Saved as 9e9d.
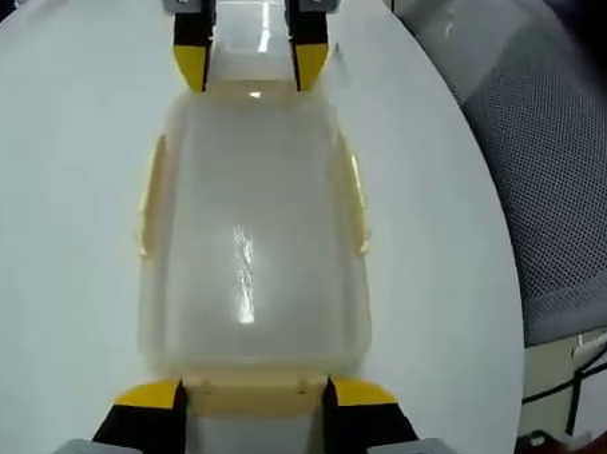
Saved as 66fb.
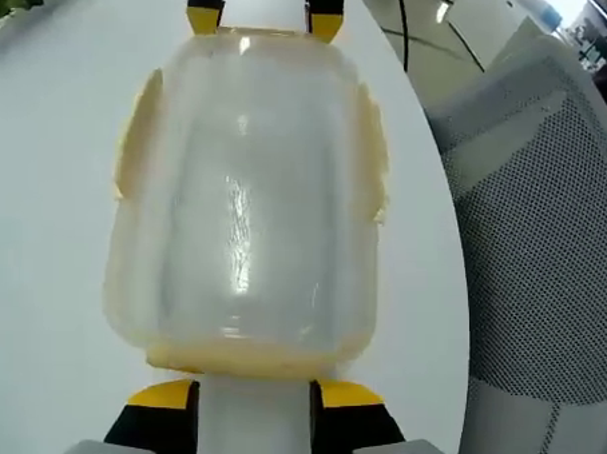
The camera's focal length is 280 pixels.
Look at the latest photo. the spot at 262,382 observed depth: 5.9 inches.
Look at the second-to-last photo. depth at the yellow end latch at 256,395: 4.0 inches.
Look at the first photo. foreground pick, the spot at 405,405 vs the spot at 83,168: The spot at 405,405.
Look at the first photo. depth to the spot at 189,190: 5.5 inches.
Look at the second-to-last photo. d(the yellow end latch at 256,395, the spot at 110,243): 4.4 inches.
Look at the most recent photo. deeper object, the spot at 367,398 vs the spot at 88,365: The spot at 88,365.
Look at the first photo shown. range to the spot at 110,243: 5.2 inches.
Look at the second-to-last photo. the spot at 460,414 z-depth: 4.7 inches.
